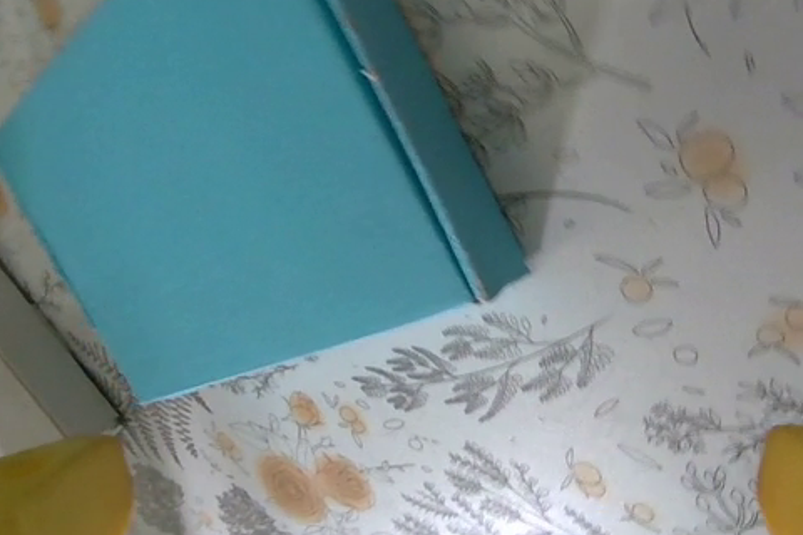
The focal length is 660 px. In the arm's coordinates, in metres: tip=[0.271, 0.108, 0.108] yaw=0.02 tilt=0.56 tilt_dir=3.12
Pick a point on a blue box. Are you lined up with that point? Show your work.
Blue box: at (240, 166)
Going straight down, the gripper lands at: (641, 216)
Offset right in the image ≈ -0.112 m
Offset up in the image ≈ 0.006 m
Image right, in the arm's axes = (cos(yaw), sin(yaw)) = (cos(0.02), sin(0.02)) = (1.000, 0.020)
Image up, in the arm's axes = (-sin(yaw), cos(yaw)) = (-0.020, 1.000)
Move = offset right × image right + offset up × image up = -0.112 × (1.000, 0.020) + 0.006 × (-0.020, 1.000) = (-0.112, 0.004) m
Target = tip + move = (0.271, 0.108) + (-0.112, 0.004) = (0.159, 0.112) m
Distance to move = √((-0.112)² + 0.004²) = 0.112 m
Lined up (within 0.02 m)? 0.112 ≥ 0.02, so no
